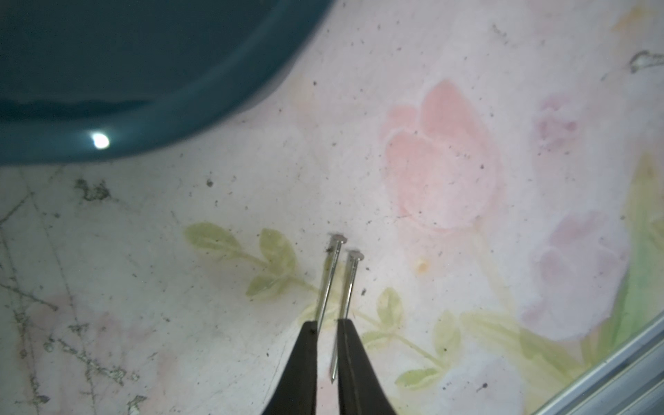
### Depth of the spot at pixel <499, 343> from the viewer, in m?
0.137

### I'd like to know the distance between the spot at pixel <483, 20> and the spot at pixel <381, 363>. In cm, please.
16.4

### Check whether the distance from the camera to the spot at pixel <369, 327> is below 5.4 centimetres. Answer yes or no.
no

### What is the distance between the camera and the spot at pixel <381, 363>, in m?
0.132

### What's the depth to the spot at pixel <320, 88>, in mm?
97

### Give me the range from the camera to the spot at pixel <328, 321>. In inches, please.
4.8

